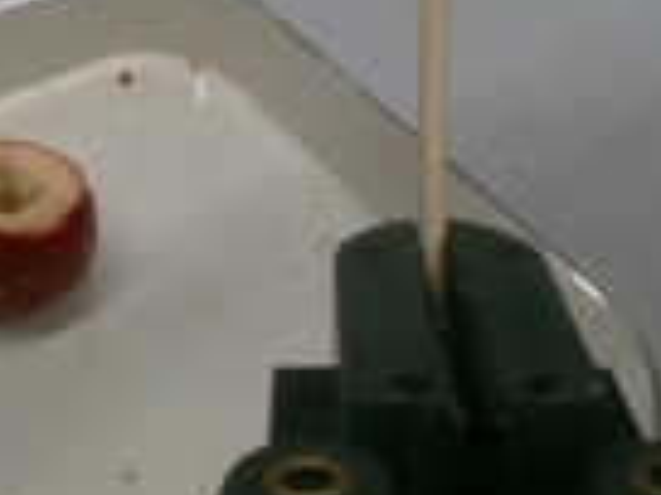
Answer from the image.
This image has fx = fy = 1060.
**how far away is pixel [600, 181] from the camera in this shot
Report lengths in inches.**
9.5 in.

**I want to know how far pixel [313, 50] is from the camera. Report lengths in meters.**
0.220 m.

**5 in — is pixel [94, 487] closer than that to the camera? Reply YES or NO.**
NO.

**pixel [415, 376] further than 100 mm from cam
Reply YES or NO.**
NO.

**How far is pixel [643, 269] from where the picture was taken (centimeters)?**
22.4 cm.

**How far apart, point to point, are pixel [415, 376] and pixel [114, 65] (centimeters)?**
17.2 cm.

